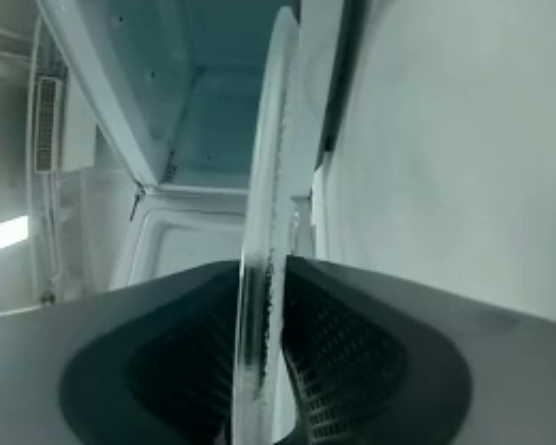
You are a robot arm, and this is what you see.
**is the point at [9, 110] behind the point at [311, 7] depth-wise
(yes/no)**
Yes

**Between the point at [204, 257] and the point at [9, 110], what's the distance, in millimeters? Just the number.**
3331

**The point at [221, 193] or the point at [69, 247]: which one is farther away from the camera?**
point at [69, 247]

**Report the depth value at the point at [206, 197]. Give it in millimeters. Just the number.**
422

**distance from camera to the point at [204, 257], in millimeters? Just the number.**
403

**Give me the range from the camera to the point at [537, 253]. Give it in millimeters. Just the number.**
74

